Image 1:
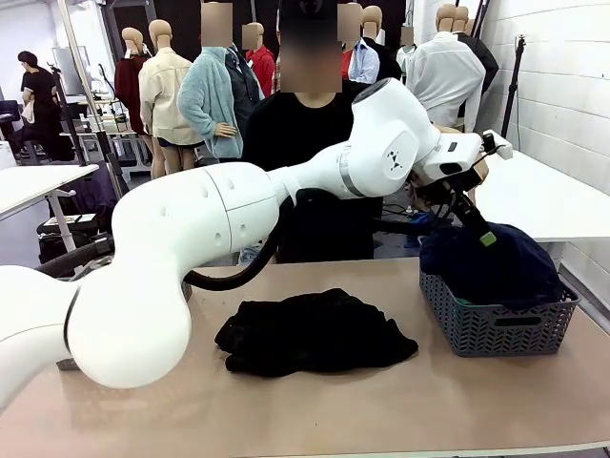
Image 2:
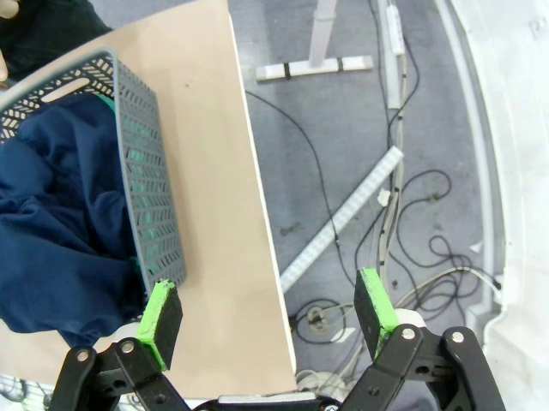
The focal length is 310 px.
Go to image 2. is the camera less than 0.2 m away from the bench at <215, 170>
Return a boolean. false
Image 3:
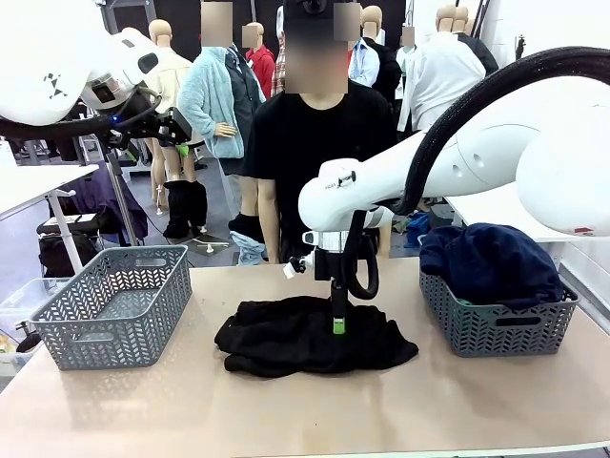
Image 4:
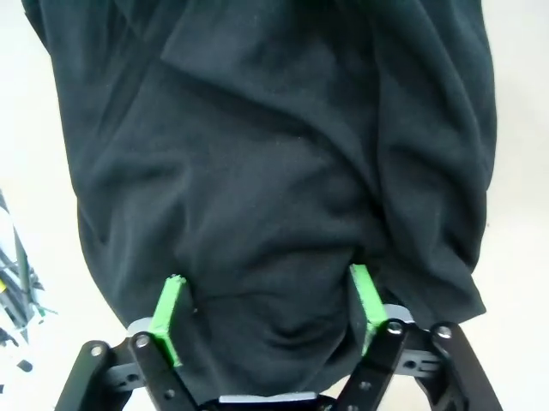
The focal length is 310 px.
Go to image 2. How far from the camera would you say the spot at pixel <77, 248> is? 0.24 m
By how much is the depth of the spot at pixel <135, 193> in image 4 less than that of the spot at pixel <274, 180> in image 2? 1.16 m
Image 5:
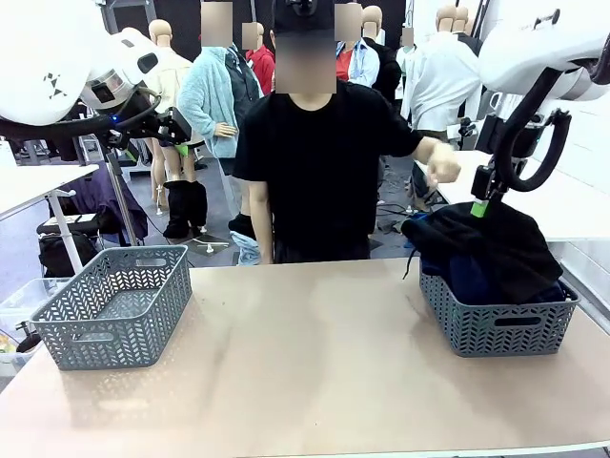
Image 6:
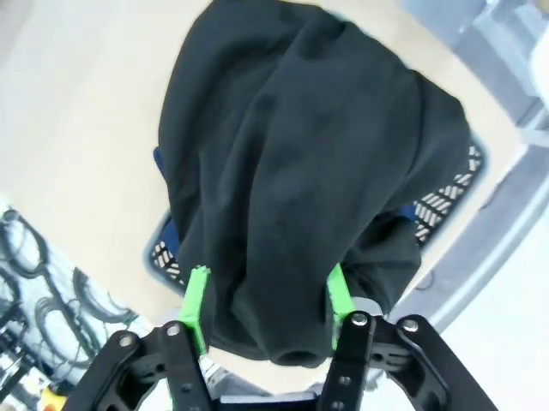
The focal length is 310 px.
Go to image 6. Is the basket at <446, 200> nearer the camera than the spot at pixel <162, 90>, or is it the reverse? the basket at <446, 200>
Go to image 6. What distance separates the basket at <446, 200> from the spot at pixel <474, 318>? 1.36 m
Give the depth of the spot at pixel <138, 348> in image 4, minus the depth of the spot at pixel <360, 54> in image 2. -1.14 m
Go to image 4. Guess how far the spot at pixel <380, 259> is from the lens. 0.13 m
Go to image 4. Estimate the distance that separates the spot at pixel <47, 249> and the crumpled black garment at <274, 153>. 0.24 m
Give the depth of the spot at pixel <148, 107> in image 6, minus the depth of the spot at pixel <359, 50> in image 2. -0.86 m
